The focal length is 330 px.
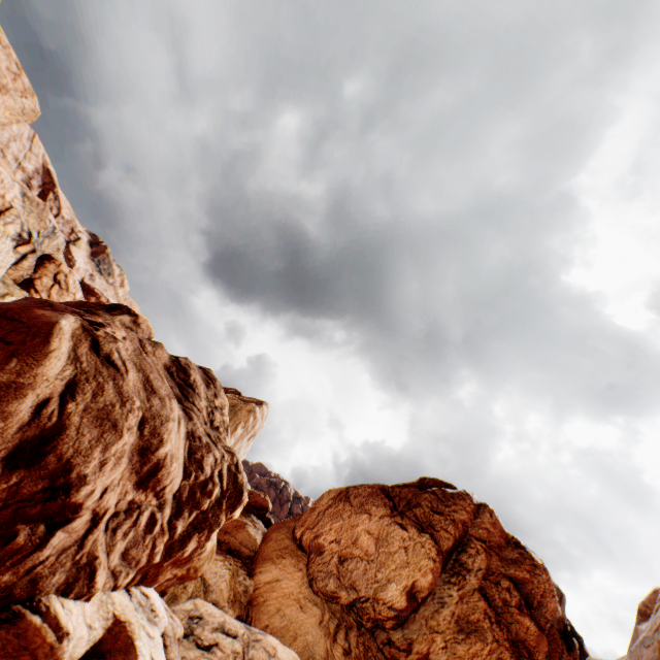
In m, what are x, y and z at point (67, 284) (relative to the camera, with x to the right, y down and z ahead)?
(-35.64, -6.23, 44.81)

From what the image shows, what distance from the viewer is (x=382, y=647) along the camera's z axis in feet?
82.2

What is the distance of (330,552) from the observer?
94.6 feet

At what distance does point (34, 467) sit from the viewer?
919 cm

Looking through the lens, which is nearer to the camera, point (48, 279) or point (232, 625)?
point (232, 625)

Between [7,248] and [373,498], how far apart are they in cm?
3342

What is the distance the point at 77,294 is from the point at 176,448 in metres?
44.5

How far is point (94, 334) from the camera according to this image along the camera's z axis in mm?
12883

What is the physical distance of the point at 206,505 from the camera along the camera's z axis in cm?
1617

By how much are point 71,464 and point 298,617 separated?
26.1m

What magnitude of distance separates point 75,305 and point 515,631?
112 ft

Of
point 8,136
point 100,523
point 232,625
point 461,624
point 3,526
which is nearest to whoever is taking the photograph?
point 3,526

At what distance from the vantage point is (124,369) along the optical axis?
13.4 meters

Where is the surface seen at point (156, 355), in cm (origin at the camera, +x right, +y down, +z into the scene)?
(-949, 138, 1803)

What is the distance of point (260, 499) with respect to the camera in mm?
42719

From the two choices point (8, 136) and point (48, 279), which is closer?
point (48, 279)

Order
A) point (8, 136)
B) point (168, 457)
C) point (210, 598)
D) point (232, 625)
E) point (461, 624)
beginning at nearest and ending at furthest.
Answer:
point (168, 457), point (232, 625), point (461, 624), point (210, 598), point (8, 136)

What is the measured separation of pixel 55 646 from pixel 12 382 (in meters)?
7.03

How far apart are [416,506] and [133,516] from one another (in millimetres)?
24772

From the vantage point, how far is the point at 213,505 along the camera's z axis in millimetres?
16656

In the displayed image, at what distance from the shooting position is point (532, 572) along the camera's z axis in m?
24.2

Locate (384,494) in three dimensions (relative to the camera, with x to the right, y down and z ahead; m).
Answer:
(5.32, 16.17, 32.44)

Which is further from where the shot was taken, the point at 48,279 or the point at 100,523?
the point at 48,279
